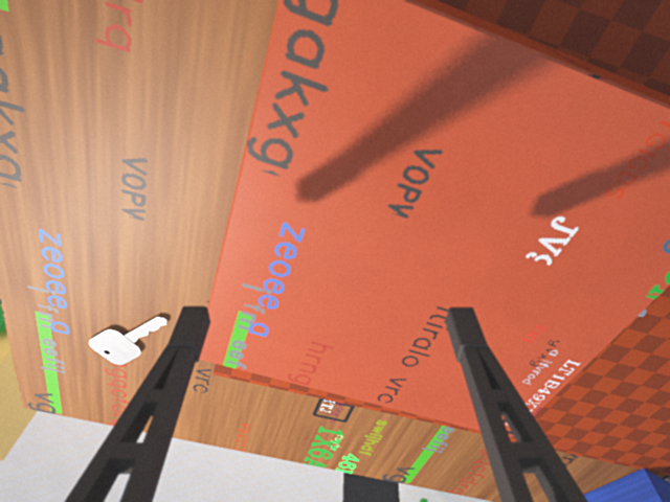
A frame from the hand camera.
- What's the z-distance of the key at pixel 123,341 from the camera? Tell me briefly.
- Roughly 26.0 centimeters.
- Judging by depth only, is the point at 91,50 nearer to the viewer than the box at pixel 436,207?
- no
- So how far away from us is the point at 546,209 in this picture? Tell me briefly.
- Close to 13.6 centimeters.
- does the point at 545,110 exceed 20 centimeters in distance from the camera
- no
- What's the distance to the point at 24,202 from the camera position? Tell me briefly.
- Looks like 21.1 centimeters.
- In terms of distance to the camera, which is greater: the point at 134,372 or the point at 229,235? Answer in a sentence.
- It would be the point at 134,372.
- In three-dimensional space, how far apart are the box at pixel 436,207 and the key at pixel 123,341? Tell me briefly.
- Best guess: 21.1 centimeters.
